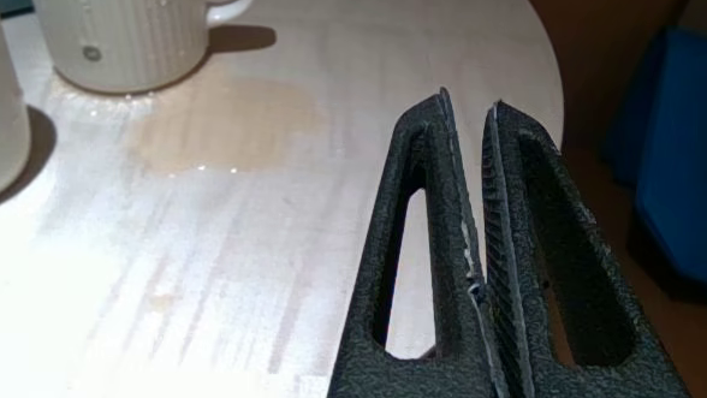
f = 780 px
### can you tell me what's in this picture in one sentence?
a black two-fingered gripper is over a pale, round-edged table with a light brown spill next to a white ribbed mug, part of another pale object at the left edge, and something blue off to the right.

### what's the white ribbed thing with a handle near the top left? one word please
mug

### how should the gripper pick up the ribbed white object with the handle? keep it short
grip the handle gently and keep it upright

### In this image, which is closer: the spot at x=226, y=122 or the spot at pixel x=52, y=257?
Comparing how far the spot at x=226, y=122 and the spot at pixel x=52, y=257 are from the camera, the nearer is the spot at pixel x=52, y=257.

